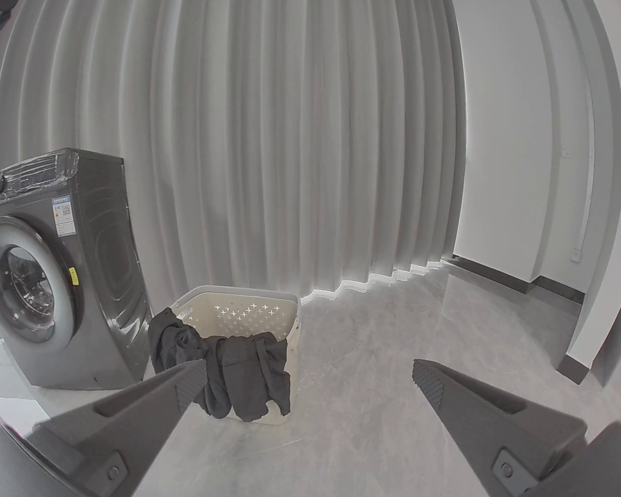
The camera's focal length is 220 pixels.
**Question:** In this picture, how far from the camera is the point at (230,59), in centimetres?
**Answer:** approximately 77.6 cm

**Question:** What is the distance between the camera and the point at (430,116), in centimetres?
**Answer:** approximately 130.4 cm

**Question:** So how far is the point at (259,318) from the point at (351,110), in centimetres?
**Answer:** approximately 117.6 cm

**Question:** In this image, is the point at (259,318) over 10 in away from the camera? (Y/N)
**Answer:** Y

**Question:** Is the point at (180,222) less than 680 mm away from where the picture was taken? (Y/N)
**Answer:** N

